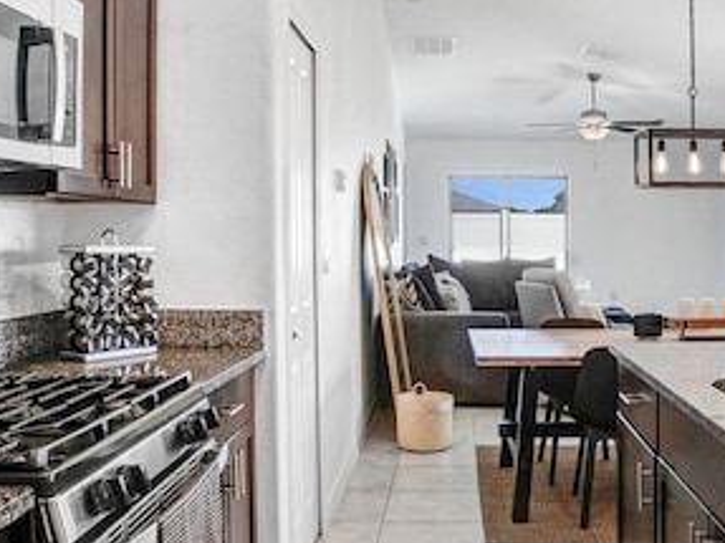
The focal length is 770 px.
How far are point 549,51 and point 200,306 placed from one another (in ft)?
14.7

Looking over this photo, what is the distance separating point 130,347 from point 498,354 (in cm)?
159

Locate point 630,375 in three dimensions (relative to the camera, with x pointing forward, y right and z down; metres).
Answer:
(2.29, 0.83, 0.32)

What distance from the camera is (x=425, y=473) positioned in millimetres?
4100

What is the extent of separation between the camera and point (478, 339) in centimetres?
378

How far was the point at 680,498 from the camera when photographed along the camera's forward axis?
173 cm

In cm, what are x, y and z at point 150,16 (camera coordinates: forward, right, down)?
(257, -67, -83)

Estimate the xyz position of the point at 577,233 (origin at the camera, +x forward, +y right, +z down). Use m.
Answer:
(10.46, 3.05, -0.54)

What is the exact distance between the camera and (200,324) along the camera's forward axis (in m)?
2.65

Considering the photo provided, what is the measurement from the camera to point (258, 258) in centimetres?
259

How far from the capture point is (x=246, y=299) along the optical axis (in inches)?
103

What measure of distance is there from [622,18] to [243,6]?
11.4ft

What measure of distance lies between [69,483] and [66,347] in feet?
4.36

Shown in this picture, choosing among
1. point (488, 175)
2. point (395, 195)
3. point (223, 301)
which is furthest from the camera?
point (488, 175)

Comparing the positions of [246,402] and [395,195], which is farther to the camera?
[395,195]

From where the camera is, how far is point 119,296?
7.97ft

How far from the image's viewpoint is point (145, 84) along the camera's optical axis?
2.55 m

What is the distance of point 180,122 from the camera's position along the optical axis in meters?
2.63

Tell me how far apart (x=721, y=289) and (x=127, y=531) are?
33.2 feet

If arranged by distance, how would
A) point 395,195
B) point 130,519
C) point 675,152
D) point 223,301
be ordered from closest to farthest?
point 130,519 < point 223,301 < point 675,152 < point 395,195

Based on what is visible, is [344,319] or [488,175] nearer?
[344,319]

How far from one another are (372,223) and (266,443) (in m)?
2.54

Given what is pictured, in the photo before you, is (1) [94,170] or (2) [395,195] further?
(2) [395,195]
